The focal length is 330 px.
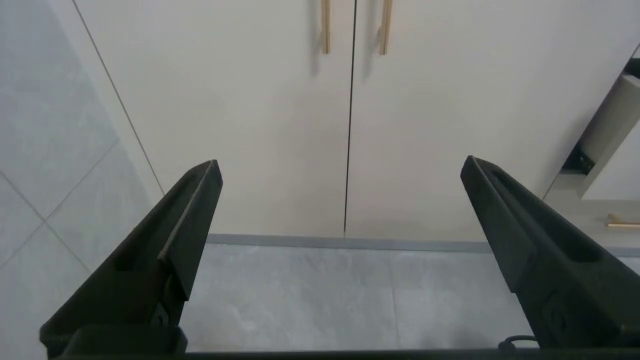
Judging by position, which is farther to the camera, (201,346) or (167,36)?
(201,346)

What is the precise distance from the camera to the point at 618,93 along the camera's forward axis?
48.0cm

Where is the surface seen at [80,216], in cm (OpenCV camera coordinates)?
(-39.2, 4.9, 52.0)

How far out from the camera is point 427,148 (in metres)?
0.581

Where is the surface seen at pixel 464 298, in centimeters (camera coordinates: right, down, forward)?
(34.9, 27.0, 77.0)

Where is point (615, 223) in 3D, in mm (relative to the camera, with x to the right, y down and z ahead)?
(631, 79, 673)

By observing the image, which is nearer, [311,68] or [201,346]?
[311,68]

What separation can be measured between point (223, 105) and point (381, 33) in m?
0.280

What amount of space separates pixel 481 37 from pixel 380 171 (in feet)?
0.912

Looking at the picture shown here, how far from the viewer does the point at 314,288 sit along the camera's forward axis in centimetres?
80.2

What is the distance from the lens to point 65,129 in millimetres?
486

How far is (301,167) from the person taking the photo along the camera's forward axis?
2.066ft

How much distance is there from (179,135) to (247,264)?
0.404 metres

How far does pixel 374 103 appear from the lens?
1.731 ft

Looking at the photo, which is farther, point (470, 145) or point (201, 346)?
point (201, 346)

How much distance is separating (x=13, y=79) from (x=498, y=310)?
984 millimetres

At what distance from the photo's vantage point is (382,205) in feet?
2.261

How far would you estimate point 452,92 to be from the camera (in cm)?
50.4

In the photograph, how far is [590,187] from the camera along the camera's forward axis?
0.529 meters

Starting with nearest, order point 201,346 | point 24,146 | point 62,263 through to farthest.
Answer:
point 24,146 < point 62,263 < point 201,346

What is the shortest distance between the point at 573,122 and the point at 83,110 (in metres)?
0.804

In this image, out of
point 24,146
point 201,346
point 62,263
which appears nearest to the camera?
point 24,146

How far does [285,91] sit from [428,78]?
8.86 inches
